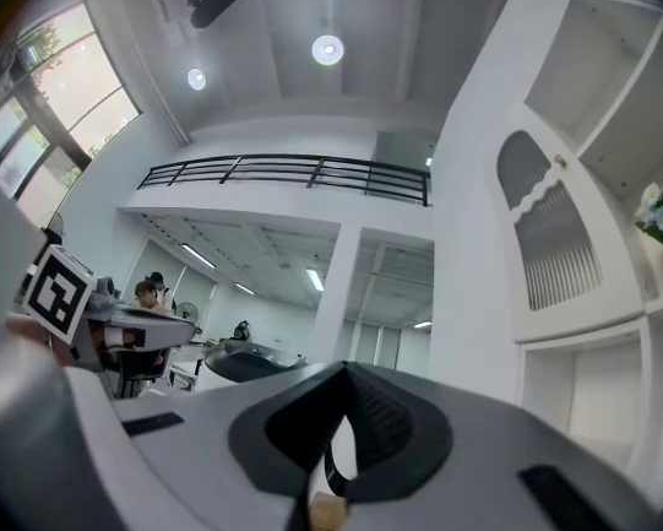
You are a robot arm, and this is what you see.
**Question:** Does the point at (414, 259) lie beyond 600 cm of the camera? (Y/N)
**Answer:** N.

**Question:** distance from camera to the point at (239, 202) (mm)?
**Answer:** 2130 mm.

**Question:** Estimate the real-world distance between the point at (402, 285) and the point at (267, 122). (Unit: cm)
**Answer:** 438.9 cm.

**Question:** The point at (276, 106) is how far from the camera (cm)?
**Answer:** 323.9 cm.

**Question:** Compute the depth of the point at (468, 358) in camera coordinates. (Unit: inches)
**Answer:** 29.4 in.

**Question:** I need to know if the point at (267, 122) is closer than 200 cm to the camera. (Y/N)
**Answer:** N.

